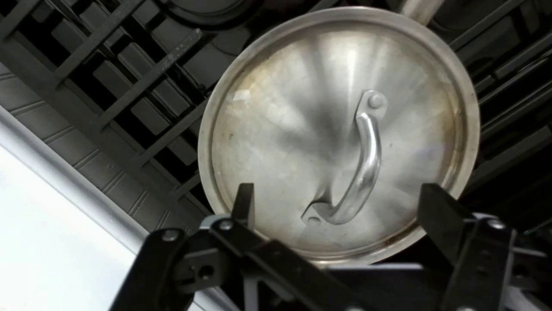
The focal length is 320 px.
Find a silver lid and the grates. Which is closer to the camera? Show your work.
Silver lid: pixel (276, 138), depth ≈ 20.7 cm
Grates: pixel (148, 79), depth ≈ 28.4 cm
Compare the depths: 20.7 < 28.4
Closer: silver lid
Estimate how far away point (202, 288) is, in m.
0.116
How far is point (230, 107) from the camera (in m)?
0.206
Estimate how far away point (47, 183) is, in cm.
34.5
